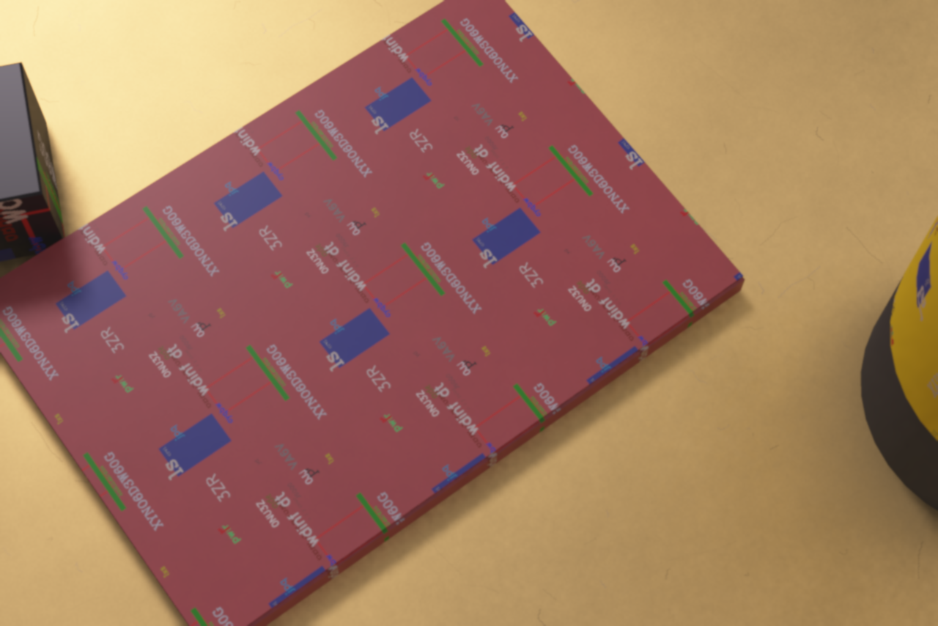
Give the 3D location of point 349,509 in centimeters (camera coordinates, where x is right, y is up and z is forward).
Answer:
(-3.4, -5.6, 52.5)

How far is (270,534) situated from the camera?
0.522 metres

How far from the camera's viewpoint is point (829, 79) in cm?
59.3

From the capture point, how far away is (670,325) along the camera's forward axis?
1.800ft

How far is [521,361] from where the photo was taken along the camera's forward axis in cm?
54.4

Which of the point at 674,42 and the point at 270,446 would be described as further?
the point at 674,42

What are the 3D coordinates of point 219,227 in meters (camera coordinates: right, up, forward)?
(-0.076, 0.026, 0.559)

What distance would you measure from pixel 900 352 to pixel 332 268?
0.554 feet

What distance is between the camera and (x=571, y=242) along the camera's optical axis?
0.559 m

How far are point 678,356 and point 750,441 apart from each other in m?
0.033

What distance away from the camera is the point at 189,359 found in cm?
54.2

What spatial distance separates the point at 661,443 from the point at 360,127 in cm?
13.5

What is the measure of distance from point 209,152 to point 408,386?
99mm

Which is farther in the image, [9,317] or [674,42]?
[674,42]

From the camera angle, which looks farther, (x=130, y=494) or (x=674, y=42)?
(x=674, y=42)

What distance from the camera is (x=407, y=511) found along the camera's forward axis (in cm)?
52.5

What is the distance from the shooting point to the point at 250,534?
0.522m

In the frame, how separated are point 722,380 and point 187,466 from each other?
0.161 meters

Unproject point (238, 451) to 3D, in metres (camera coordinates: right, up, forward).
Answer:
(-0.067, -0.040, 0.532)

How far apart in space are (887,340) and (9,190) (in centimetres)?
25.4

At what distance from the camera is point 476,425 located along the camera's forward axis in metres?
0.536
